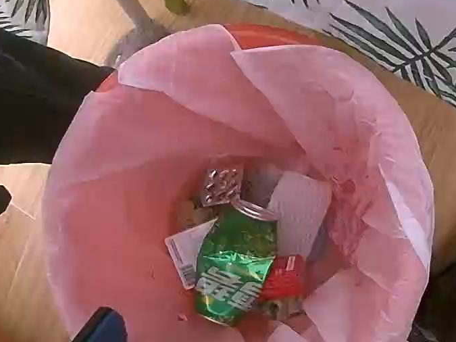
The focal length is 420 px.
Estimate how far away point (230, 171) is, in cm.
52.3
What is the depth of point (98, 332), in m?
0.094
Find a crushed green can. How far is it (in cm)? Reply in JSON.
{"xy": [236, 255], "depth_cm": 46.5}
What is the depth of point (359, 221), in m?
0.431
